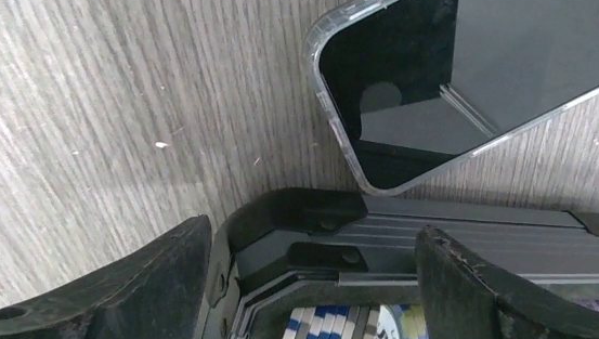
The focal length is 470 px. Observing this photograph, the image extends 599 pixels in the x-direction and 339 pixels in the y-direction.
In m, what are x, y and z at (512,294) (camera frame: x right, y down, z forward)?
(0.039, 0.023, 0.084)

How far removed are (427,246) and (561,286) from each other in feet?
0.272

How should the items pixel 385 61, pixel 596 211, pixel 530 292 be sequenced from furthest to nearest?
pixel 596 211
pixel 385 61
pixel 530 292

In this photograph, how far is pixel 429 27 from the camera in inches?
5.72

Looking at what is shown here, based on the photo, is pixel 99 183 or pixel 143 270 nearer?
pixel 143 270

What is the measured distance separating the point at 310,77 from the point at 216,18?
0.033 metres

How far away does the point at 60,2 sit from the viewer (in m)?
0.125

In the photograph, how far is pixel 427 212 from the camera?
0.186 metres

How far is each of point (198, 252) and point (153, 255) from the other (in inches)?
1.03

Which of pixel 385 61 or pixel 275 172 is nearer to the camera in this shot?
pixel 385 61

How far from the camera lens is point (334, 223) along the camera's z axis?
15.9 cm

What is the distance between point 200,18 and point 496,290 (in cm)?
10.6

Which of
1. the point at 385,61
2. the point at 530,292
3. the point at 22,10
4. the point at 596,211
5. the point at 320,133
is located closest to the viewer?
the point at 530,292

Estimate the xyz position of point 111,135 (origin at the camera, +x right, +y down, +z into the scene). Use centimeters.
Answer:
(-5.9, -1.1, 15.0)

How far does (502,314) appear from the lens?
75 millimetres

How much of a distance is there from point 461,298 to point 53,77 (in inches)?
4.84

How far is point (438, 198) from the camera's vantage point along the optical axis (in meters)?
0.204

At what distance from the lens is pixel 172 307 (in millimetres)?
111

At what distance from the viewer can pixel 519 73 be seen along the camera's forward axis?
16.5cm

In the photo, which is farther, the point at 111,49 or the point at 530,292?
the point at 111,49

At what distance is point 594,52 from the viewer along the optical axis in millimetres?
169

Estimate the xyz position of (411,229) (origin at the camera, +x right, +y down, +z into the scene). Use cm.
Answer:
(4.1, 2.2, 17.1)
